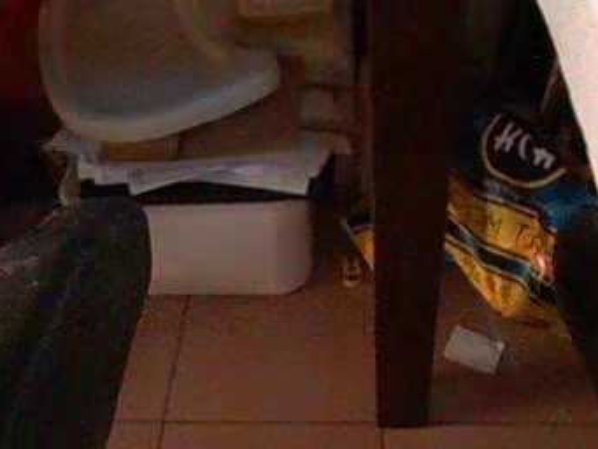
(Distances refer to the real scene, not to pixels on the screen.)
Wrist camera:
the spot at pixel (x=144, y=155) to the spot at pixel (x=302, y=41) dist	0.25 m
the spot at pixel (x=169, y=428) to the spot at pixel (x=384, y=163) dist	0.50 m
the spot at pixel (x=242, y=374) to the spot at pixel (x=460, y=349) dist	0.28 m
the spot at pixel (x=460, y=349) camera range	0.90 m
the spot at pixel (x=302, y=41) distance to camera	0.92 m
the spot at pixel (x=384, y=163) depth	0.54 m
